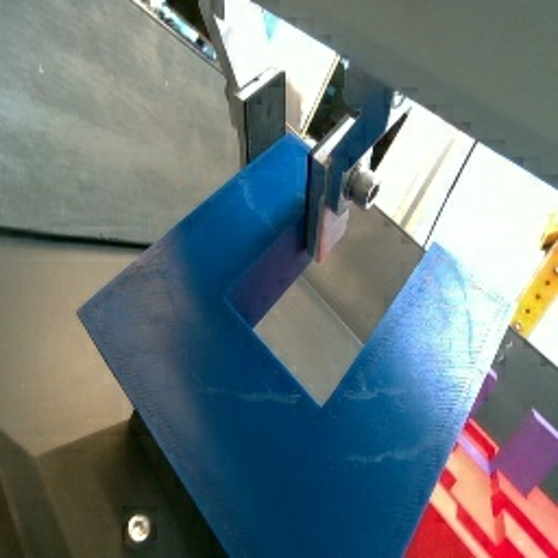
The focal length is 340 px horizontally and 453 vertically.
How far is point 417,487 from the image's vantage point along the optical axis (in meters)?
0.08

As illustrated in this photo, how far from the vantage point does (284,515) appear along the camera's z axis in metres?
0.08

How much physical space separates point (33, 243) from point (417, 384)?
0.28 m

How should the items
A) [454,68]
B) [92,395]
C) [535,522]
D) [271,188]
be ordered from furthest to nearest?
1. [535,522]
2. [92,395]
3. [271,188]
4. [454,68]

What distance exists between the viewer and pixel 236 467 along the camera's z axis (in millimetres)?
82

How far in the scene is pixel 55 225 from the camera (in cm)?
26.9

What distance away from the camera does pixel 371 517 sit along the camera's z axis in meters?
0.08

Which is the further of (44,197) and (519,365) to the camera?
(519,365)

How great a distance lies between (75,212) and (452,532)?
13.22 inches

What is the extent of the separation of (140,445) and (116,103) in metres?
0.26

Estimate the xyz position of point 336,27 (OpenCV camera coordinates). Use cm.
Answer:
(1.4, -4.1, 7.4)

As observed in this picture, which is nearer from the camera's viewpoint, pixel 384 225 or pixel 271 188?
pixel 271 188

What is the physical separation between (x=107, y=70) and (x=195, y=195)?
13.2 centimetres

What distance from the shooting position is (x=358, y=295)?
1.859ft

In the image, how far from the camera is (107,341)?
0.320ft

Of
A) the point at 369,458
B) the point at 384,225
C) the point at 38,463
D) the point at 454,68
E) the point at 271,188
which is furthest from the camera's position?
the point at 384,225

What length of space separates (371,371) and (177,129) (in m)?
0.37

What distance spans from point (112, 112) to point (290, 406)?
322 millimetres

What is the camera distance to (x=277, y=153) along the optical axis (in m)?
0.14

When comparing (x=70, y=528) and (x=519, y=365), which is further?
(x=519, y=365)

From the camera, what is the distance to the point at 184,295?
106 mm

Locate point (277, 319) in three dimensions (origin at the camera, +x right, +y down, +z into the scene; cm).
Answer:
(0.6, 3.8, 42.5)

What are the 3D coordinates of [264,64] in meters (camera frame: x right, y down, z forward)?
(-0.003, -0.063, 0.132)
